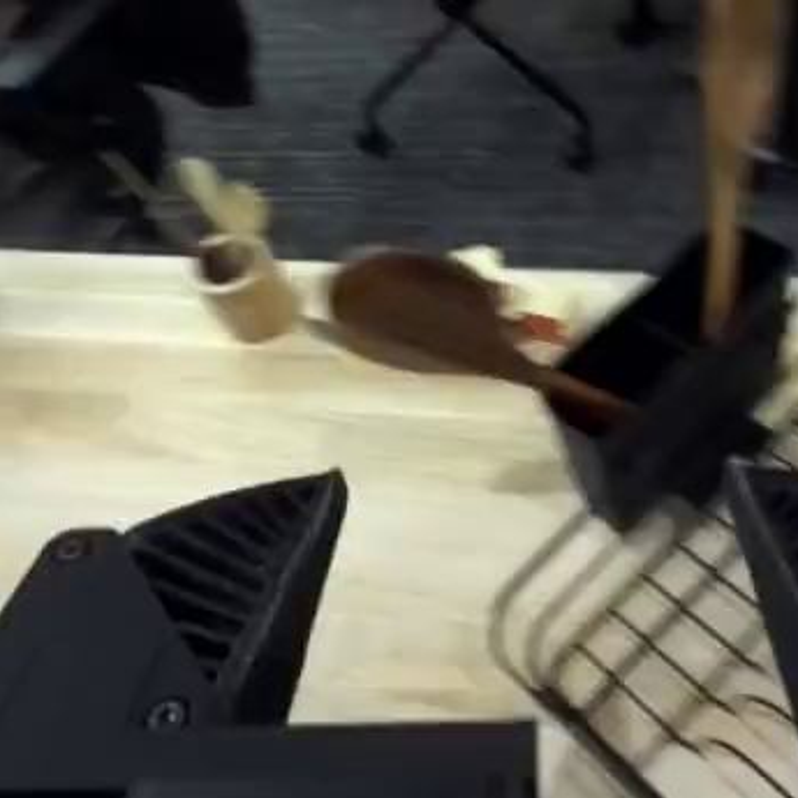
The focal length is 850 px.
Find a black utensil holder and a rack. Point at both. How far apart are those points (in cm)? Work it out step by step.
Black utensil holder: pixel (695, 380), depth ≈ 42.3 cm
Rack: pixel (630, 644), depth ≈ 47.4 cm
Offset in the image plane ≈ 14.9 cm
Depth offset = 47.4 - 42.3 = 5.1 cm
Total distance = sqrt(offset in the image plane^2 + depth offset^2) = sqrt(14.9^2 + 5.1^2) = 15.7 cm
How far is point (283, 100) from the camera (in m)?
2.356
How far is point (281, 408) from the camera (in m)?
0.595
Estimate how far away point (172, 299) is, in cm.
66.8
